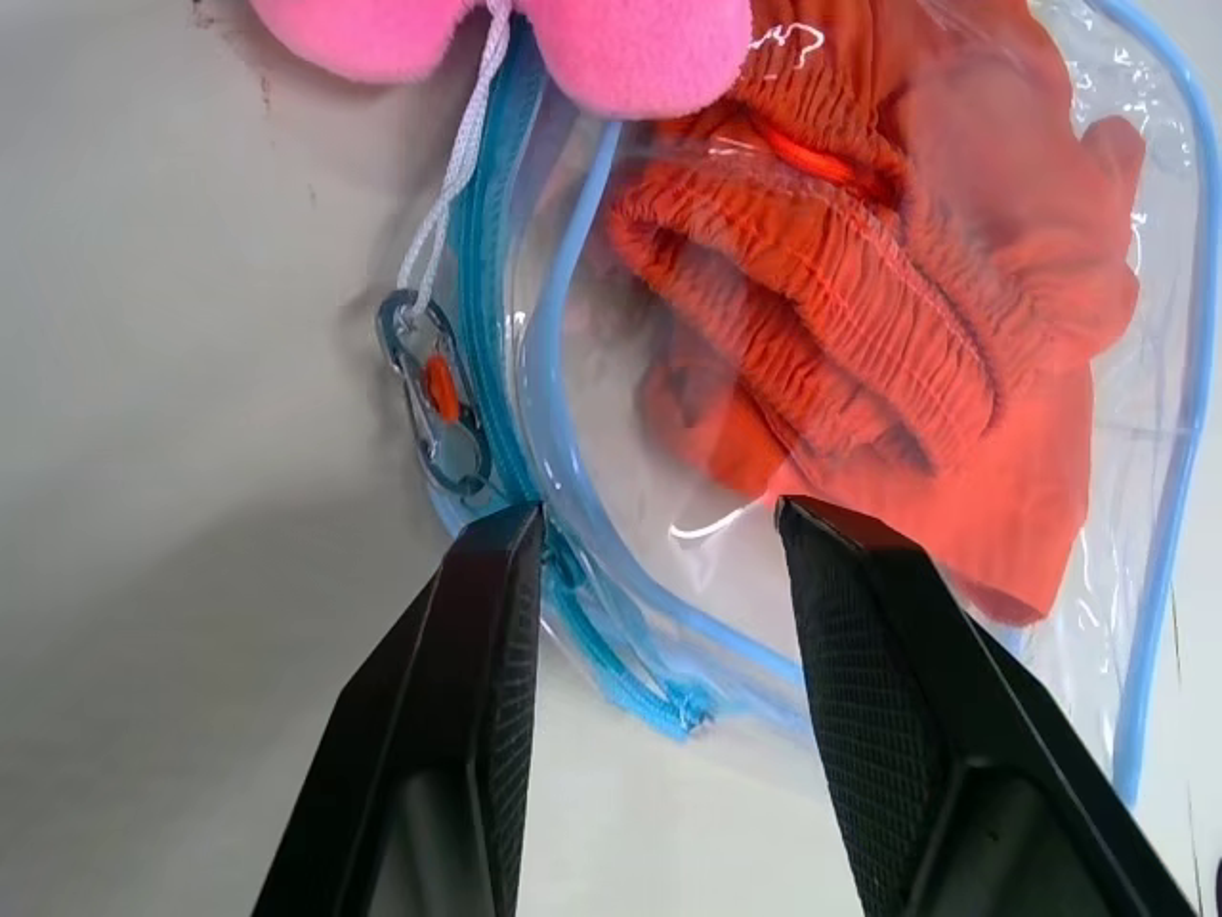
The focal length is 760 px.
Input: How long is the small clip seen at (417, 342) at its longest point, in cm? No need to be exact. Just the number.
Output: 3
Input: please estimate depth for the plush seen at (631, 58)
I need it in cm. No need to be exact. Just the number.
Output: 10
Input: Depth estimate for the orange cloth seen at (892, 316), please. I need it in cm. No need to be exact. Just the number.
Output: 13
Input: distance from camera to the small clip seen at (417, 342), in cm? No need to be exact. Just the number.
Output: 12
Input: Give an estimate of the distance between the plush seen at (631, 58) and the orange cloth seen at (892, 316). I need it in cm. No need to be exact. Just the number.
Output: 6
